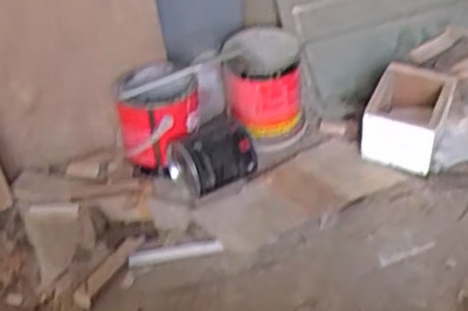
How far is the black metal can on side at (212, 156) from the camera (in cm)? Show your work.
Edges: (170, 179), (249, 134)
Actual size ≈ 15.9 cm
Size in the image = √((249 − 170)² + (179 − 134)²) = 91 px
Focal length ≈ 680 px
Distance from the camera = focal length × actual size / size in the image = 680 × 15.9 / 91 = 118.8 cm
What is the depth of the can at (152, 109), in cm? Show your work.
Edges: (157, 60), (157, 170)
Actual size ≈ 20.0 cm
Size in the image = 170 − 60 = 110 px
Distance from the camera = focal length × actual size / size in the image = 680 × 20.0 / 110 = 123.6 cm
